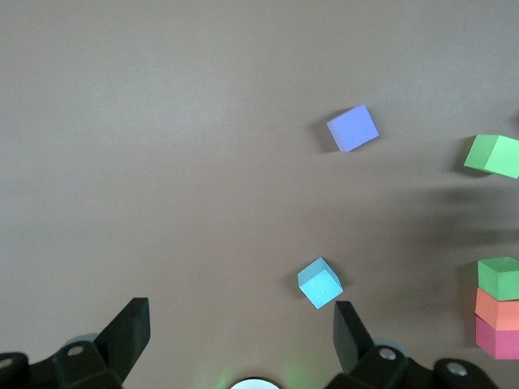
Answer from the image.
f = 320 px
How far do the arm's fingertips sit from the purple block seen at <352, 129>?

43.5 centimetres.

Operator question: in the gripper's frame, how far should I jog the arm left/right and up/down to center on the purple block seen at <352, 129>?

16.1 centimetres to the right, 14.5 centimetres up.

